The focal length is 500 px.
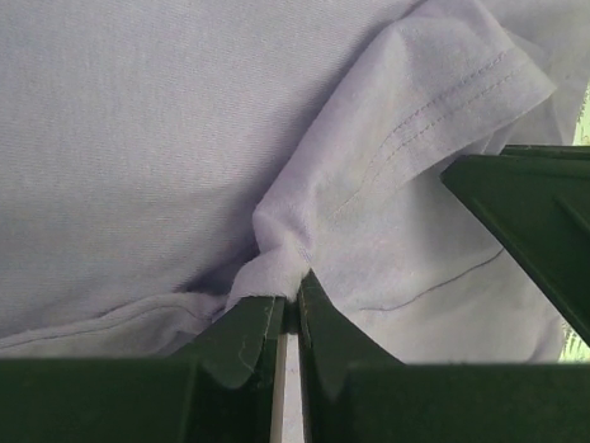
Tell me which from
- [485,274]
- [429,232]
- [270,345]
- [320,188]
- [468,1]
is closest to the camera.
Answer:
[270,345]

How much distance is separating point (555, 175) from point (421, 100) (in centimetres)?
4.9

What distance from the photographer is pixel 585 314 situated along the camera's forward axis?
16.1cm

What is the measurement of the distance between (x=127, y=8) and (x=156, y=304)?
71mm

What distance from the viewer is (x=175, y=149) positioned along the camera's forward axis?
0.13 meters

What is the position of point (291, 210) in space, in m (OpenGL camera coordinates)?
(-0.001, 0.003, -0.137)

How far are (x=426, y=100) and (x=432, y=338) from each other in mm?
108

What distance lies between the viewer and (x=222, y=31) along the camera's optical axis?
12.7 centimetres

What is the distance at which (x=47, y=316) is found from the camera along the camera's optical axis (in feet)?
0.38

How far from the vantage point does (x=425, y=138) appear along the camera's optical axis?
0.17 metres

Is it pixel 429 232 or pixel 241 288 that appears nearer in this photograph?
pixel 241 288

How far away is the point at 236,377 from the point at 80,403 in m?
0.04

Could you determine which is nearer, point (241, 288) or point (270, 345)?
point (270, 345)

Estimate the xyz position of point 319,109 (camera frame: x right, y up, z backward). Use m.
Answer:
(0.008, 0.035, -0.156)

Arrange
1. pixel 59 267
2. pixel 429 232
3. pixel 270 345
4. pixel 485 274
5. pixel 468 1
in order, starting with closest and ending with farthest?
pixel 270 345
pixel 59 267
pixel 468 1
pixel 429 232
pixel 485 274

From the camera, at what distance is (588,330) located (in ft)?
0.53

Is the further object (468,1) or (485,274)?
(485,274)

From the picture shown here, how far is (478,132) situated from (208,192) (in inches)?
3.97

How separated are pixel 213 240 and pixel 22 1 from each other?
7.2cm

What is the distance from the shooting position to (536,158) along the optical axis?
16.3 cm

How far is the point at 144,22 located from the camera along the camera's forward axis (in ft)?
0.37

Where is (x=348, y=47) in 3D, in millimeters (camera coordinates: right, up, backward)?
(17, 55, -157)

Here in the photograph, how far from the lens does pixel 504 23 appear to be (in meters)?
0.20
